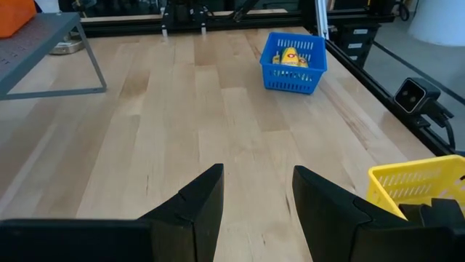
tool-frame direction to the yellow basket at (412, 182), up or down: down
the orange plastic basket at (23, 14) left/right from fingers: 295 millimetres left
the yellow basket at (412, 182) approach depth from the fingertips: 125 millimetres
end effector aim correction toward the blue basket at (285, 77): 77 millimetres right and 6 millimetres up
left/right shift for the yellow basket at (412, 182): 184 millimetres right
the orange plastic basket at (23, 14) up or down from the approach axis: up
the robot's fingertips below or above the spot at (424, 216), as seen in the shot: above
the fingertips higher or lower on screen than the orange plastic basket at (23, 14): lower
